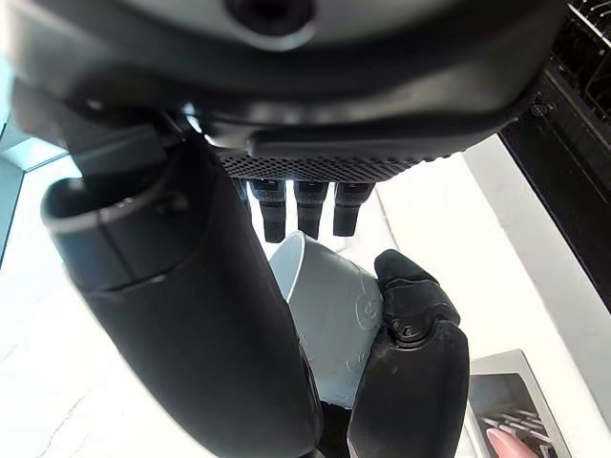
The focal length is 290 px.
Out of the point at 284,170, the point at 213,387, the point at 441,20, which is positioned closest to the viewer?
the point at 441,20

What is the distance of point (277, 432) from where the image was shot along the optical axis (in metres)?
0.083

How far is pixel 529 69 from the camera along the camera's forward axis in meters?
0.049

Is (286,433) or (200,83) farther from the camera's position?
(286,433)

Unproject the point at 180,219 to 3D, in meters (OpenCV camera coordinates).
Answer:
(-0.021, -0.003, 0.050)

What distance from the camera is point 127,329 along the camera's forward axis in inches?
2.13

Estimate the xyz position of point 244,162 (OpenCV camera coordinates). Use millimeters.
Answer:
(-16, -20, 76)

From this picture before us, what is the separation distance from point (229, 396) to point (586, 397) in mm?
313

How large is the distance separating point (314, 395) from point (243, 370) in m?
0.037

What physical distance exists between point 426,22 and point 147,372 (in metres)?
0.079

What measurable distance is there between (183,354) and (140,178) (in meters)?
0.035

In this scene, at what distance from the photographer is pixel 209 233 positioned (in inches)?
2.15

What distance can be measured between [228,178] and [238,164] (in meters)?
0.017

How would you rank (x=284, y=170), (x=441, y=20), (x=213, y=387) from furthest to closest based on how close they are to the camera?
1. (x=284, y=170)
2. (x=213, y=387)
3. (x=441, y=20)

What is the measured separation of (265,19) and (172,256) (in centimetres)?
3.9

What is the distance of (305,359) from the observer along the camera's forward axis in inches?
3.46

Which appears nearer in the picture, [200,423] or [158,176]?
[158,176]

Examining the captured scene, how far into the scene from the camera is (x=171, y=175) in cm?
5.0

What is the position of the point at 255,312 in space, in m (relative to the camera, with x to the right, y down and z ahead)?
(-0.011, 0.016, 0.065)

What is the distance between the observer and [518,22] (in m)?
0.042

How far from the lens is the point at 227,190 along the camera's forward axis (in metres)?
0.060

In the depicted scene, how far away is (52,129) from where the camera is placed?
0.047 metres

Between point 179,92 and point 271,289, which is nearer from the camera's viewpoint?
point 179,92
